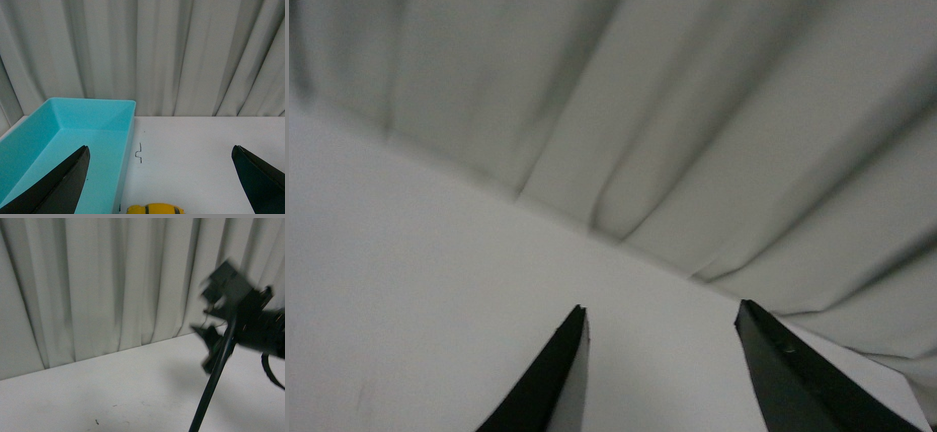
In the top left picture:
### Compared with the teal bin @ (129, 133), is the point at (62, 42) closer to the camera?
no

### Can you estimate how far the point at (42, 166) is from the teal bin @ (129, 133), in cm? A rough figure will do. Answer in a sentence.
The distance separating the teal bin @ (129, 133) and the point at (42, 166) is roughly 22 cm.

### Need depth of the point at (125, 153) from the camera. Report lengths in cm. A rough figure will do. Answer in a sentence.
From the lens, the point at (125, 153) is about 32 cm away.

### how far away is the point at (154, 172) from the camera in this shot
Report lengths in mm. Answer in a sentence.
Along the camera's viewing axis, the point at (154, 172) is 402 mm out.

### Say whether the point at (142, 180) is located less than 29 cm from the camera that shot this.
no

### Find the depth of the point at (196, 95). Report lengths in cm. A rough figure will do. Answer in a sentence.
Seen from the camera, the point at (196, 95) lies at a depth of 54 cm.

